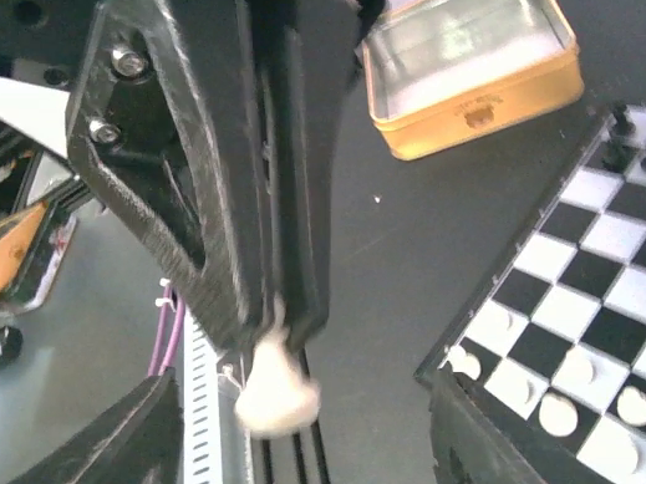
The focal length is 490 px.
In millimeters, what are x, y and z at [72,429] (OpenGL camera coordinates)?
(-274, -206, -519)

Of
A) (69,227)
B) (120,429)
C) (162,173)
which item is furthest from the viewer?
(69,227)

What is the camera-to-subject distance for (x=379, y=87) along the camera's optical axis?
542 mm

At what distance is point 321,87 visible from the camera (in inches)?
4.02

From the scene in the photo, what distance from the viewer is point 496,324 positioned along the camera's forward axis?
0.349 metres

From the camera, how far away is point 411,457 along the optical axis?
0.343m

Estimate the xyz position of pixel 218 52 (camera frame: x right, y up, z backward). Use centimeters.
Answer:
(-1.9, 3.4, -8.7)

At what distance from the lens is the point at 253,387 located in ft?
0.288

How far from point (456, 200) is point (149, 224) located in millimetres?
374

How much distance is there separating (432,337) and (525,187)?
15.0cm

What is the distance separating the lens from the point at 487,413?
7.5 centimetres

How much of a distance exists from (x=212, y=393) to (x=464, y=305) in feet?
0.800

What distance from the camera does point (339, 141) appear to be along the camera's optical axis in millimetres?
571

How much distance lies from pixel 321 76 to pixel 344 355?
13.19 inches

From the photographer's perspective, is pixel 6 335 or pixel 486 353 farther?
pixel 6 335

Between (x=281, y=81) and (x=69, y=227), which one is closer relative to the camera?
(x=281, y=81)

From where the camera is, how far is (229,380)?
0.452m

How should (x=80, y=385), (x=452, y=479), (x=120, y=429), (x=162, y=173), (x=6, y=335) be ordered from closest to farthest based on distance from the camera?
1. (x=120, y=429)
2. (x=452, y=479)
3. (x=162, y=173)
4. (x=80, y=385)
5. (x=6, y=335)

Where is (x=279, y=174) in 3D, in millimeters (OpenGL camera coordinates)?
(-9, 14, -100)

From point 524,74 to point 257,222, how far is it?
1.321 feet

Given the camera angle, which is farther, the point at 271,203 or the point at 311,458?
the point at 311,458

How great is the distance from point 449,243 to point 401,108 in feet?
0.678

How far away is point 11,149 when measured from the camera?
1.112m
